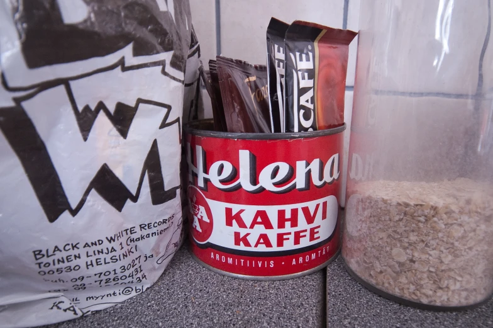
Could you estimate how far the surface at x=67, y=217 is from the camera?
194 millimeters.
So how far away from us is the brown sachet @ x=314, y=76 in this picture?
237 millimeters.
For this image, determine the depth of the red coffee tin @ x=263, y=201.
236 millimeters.
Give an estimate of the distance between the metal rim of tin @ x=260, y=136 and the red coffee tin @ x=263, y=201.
42 millimeters.
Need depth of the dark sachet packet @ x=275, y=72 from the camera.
241 millimeters.
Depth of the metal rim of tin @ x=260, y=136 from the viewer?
228 millimeters.
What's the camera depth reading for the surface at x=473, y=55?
212 millimeters.
